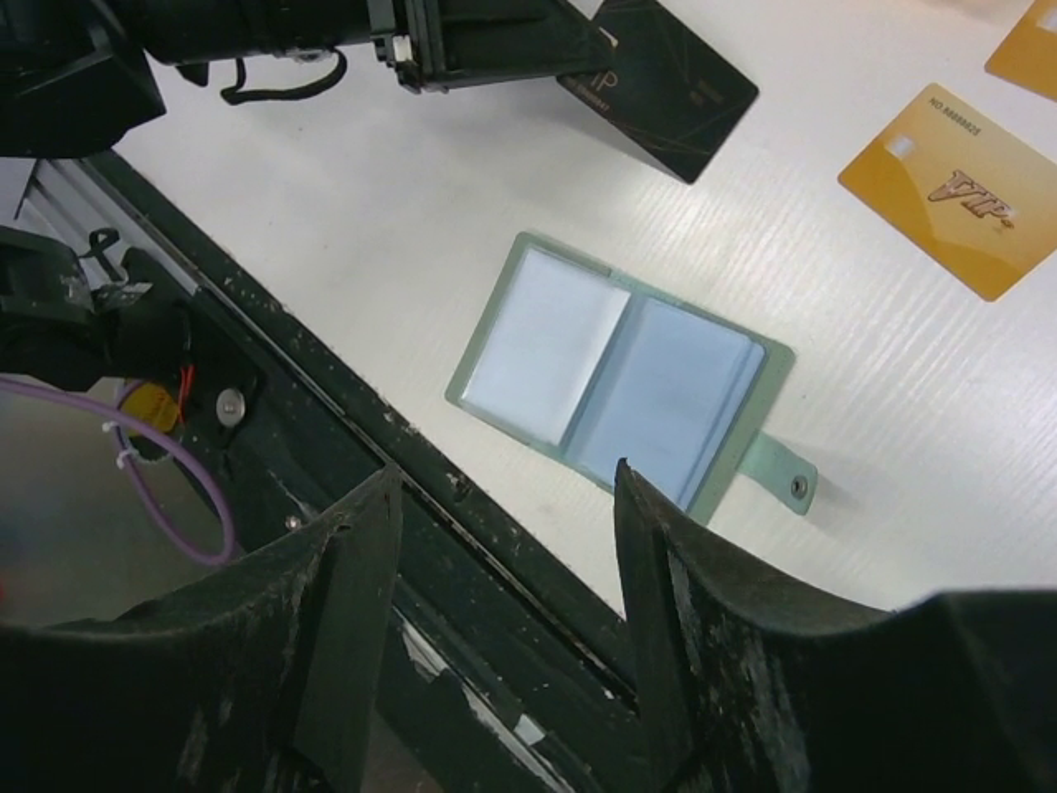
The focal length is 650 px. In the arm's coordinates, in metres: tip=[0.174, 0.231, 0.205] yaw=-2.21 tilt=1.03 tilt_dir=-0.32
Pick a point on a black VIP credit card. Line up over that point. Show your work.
Black VIP credit card: pixel (669, 91)
Going straight down, the gripper lands at: (699, 467)
Offset right in the image ≈ -0.004 m
Offset up in the image ≈ 0.183 m
Image right, in the arm's axes = (cos(yaw), sin(yaw)) = (cos(-2.21), sin(-2.21)) = (-0.597, -0.803)
Image up, in the arm's axes = (-sin(yaw), cos(yaw)) = (0.803, -0.597)
Move = offset right * image right + offset up * image up = -0.004 * (-0.597, -0.803) + 0.183 * (0.803, -0.597) = (0.149, -0.106) m
Target = tip + move = (0.174, 0.231) + (0.149, -0.106) = (0.323, 0.125) m
Distance to move = sqrt(0.149^2 + (-0.106)^2) = 0.183 m
Already lined up (within 0.02 m)? 0.183 >= 0.02, so no
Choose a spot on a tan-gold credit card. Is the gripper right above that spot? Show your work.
Tan-gold credit card: pixel (945, 174)
Going straight down, the gripper lands at: (699, 467)
Offset right in the image ≈ 0.109 m
Offset up in the image ≈ 0.125 m
Image right, in the arm's axes = (cos(yaw), sin(yaw)) = (cos(-2.21), sin(-2.21)) = (-0.597, -0.803)
Image up, in the arm's axes = (-sin(yaw), cos(yaw)) = (0.803, -0.597)
Move = offset right * image right + offset up * image up = 0.109 * (-0.597, -0.803) + 0.125 * (0.803, -0.597) = (0.035, -0.162) m
Target = tip + move = (0.174, 0.231) + (0.035, -0.162) = (0.209, 0.069) m
Distance to move = sqrt(0.035^2 + (-0.162)^2) = 0.166 m
Lined up (within 0.02 m)? 0.166 >= 0.02, so no
